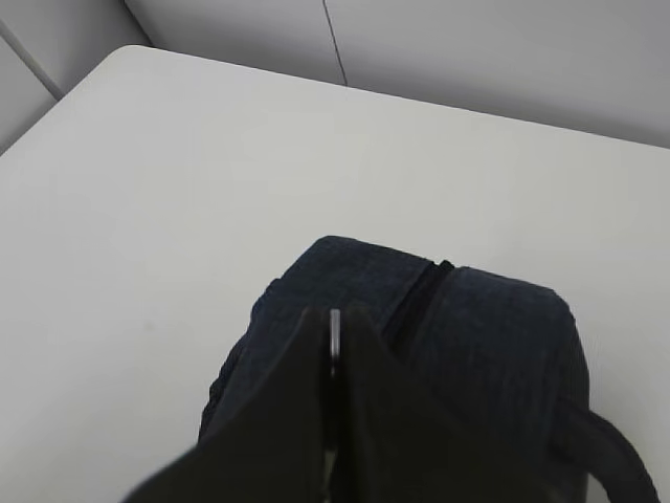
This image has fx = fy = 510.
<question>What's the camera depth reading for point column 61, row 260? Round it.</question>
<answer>20 in</answer>
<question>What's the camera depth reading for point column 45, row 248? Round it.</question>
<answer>21 in</answer>
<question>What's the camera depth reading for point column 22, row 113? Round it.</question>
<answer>26 in</answer>
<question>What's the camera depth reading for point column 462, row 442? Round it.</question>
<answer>3 in</answer>
